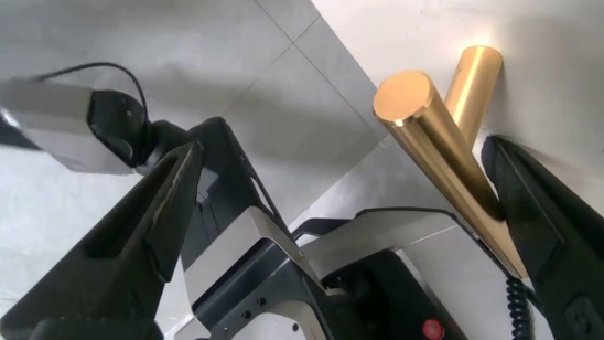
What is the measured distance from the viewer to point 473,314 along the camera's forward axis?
0.651 m

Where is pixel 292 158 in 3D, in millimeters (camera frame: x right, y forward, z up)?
(-22, 861, 28)

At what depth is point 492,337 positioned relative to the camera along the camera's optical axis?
0.623 meters

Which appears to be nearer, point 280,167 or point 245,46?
point 245,46

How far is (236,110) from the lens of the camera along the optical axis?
71.8 cm

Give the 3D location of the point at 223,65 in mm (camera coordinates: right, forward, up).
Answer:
(-139, 642, 185)

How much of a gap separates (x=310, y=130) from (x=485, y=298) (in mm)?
479

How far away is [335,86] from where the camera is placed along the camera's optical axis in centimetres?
75.1

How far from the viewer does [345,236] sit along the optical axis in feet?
2.667

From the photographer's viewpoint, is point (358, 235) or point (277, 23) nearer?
point (277, 23)

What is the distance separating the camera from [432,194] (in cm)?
79.2

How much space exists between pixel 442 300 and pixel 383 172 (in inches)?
12.73

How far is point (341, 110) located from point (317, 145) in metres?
0.101

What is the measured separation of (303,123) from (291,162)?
0.117 meters

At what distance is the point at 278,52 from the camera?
2.149 feet

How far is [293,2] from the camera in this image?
0.597 metres

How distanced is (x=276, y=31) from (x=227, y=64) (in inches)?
4.07

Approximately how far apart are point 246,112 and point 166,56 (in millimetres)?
181

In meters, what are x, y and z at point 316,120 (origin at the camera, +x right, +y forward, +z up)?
(0.033, 0.803, 0.109)

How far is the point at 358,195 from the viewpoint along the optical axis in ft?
2.999

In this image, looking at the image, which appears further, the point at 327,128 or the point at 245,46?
the point at 327,128
